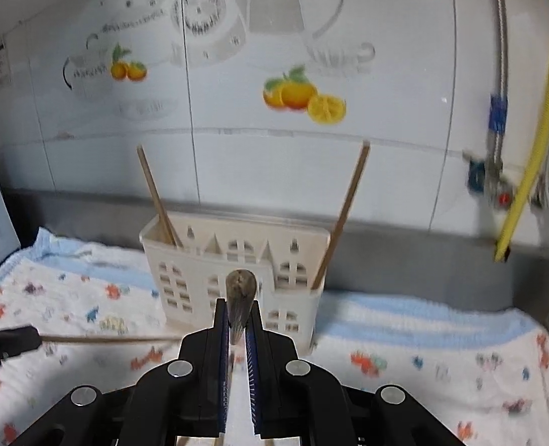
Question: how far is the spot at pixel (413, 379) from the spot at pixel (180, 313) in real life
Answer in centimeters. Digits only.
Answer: 29.7

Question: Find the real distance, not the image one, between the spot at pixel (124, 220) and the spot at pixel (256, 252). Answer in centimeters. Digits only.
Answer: 25.1

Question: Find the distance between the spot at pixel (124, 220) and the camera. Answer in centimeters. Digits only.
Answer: 46.1

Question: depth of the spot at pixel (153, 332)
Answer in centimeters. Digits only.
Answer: 36.7

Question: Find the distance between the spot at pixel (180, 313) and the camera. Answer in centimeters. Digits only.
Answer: 35.2

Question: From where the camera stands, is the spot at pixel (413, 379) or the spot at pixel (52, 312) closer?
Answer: spot at pixel (413, 379)

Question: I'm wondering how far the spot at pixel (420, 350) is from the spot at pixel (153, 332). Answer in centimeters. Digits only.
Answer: 35.2

